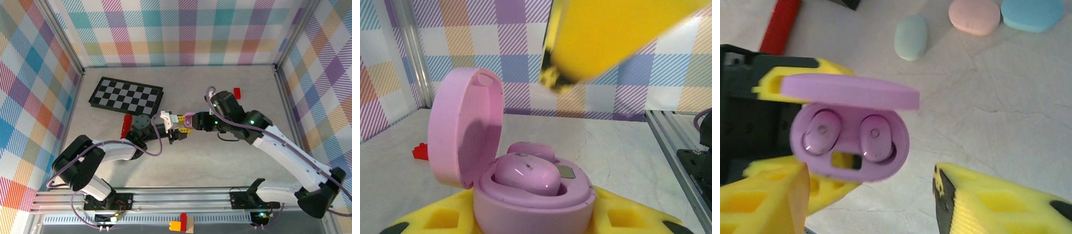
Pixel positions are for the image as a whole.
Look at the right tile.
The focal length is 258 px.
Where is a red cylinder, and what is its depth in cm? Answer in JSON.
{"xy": [780, 21], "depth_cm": 44.3}
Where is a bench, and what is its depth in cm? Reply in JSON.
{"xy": [1001, 104], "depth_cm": 29.6}
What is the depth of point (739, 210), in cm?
7.2
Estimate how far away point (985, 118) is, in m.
0.301
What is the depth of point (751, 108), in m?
0.162
